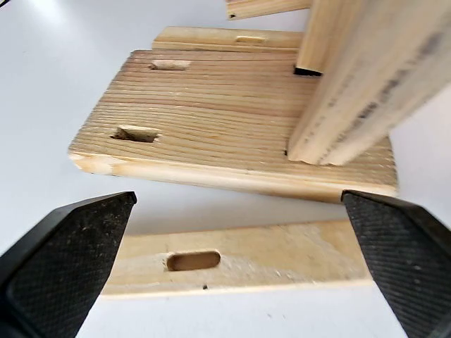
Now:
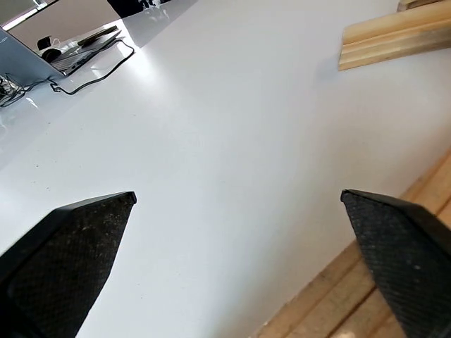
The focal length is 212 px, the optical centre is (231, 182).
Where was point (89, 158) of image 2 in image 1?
out of view
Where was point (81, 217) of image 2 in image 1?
on the gripper
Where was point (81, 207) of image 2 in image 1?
on the gripper
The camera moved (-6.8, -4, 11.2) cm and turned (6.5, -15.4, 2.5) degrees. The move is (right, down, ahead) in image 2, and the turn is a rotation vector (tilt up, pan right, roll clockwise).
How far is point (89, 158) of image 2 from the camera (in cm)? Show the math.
Same point in image 1: out of view, so can't triangulate
Depth by eye ≈ 26.2 cm
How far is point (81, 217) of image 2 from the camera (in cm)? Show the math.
Same point in image 1: it moves with the camera, so can't triangulate
Depth by eye ≈ 6.7 cm
